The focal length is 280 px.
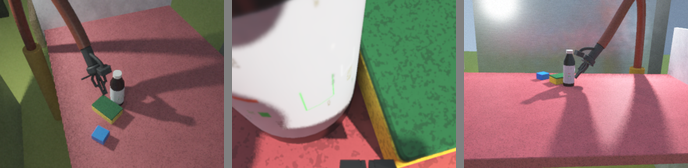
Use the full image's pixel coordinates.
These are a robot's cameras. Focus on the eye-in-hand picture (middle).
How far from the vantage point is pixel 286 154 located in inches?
4.93

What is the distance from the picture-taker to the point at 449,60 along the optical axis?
105mm

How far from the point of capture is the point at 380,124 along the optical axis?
112mm

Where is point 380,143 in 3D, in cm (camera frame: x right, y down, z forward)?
(1.6, 2.5, 12.0)

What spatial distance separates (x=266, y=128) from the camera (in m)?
0.10

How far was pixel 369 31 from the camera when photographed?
4.30 inches

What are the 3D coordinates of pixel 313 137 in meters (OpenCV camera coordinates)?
(-0.013, 0.023, 0.120)

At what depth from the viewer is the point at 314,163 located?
12.4 centimetres

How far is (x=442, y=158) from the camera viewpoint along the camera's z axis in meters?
0.13

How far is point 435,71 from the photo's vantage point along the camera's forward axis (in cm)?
10.3

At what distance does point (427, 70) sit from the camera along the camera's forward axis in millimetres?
103

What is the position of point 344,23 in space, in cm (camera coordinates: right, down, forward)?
(0.0, -1.2, 5.5)
